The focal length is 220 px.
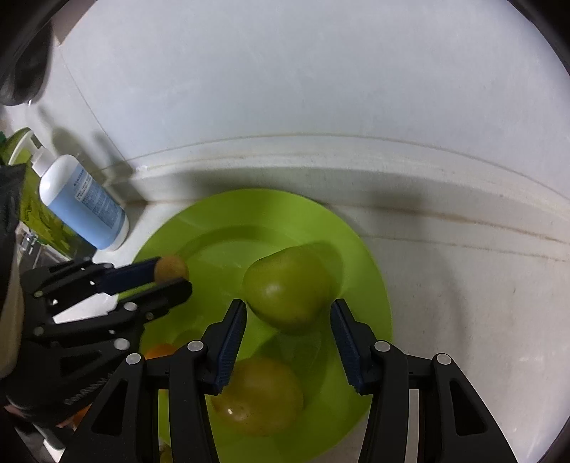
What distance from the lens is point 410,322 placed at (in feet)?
0.434

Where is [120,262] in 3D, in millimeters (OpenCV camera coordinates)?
(-195, 21, 201)

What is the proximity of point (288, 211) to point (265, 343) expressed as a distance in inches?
3.92

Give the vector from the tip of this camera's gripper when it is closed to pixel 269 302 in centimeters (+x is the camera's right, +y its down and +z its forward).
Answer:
(-1.1, -0.6, -1.3)

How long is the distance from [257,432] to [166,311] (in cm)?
8.5

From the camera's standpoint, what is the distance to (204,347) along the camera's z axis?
0.243ft

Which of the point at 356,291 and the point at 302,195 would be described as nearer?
the point at 356,291

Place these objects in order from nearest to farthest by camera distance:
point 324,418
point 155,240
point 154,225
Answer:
point 324,418
point 155,240
point 154,225

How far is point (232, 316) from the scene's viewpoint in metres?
0.099

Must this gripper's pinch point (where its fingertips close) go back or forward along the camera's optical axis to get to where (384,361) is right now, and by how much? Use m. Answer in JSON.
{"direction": "back", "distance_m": 0.064}

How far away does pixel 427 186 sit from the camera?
0.473 feet

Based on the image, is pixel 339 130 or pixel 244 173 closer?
pixel 339 130

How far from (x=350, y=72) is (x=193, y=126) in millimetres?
129

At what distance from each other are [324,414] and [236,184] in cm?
19.2

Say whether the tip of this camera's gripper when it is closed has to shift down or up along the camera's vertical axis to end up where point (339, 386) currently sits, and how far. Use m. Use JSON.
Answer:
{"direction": "down", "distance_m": 0.047}

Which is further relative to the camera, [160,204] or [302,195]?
[160,204]

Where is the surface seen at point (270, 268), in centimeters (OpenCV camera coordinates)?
(-0.9, 1.3, 11.9)

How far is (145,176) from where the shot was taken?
0.199 meters

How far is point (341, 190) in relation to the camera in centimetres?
17.2

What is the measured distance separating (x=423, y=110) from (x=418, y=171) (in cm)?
4.9

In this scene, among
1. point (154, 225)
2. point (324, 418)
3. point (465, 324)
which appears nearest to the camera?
point (324, 418)

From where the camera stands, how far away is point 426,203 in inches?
6.28

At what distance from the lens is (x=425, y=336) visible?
124 mm

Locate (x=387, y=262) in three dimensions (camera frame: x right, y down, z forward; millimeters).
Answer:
(76, 14, 157)

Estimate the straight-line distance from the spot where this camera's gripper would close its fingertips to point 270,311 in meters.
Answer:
0.016

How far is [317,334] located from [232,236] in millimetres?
103

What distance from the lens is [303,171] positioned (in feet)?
0.535
